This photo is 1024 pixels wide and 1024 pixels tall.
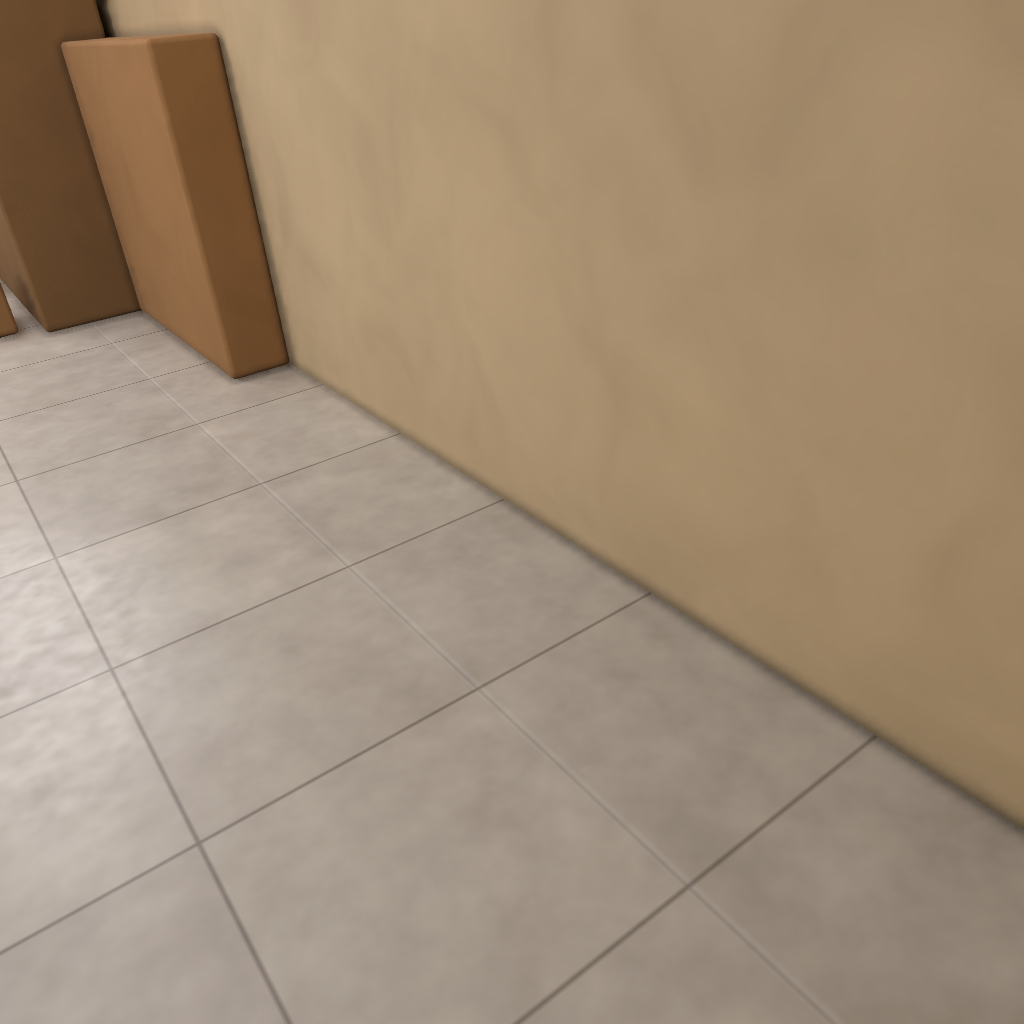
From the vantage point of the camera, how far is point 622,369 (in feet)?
5.983

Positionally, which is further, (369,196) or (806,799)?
(369,196)

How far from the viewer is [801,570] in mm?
1611

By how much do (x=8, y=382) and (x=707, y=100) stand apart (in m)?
3.273

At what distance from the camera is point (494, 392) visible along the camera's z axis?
2289mm

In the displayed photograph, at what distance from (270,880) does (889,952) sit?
38.49 inches

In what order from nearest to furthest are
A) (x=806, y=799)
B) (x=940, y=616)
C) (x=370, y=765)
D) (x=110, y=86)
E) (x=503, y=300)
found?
1. (x=940, y=616)
2. (x=806, y=799)
3. (x=370, y=765)
4. (x=503, y=300)
5. (x=110, y=86)

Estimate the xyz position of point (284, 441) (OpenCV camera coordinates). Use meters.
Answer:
(-0.772, -0.239, 2.899)

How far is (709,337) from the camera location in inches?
62.50

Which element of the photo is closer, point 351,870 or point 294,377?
point 351,870

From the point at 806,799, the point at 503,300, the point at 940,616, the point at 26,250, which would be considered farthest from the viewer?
the point at 26,250

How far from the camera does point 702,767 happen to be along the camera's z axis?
1575mm

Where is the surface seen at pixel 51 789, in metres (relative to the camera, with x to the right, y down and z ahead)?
(-0.885, 0.534, 1.643)

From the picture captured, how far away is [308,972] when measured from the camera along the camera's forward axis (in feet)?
4.244

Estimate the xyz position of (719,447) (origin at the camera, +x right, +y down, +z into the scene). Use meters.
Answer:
(0.406, -0.126, 1.671)

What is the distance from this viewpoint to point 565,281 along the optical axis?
187.3cm

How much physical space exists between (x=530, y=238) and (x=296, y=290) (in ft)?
5.048

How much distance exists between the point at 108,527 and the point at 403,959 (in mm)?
1683

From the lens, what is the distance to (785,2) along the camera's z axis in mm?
1233

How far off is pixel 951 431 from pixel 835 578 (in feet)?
1.242

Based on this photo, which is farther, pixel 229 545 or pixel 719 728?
pixel 229 545

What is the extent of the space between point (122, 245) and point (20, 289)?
679 millimetres

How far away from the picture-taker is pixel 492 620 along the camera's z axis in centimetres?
198.9
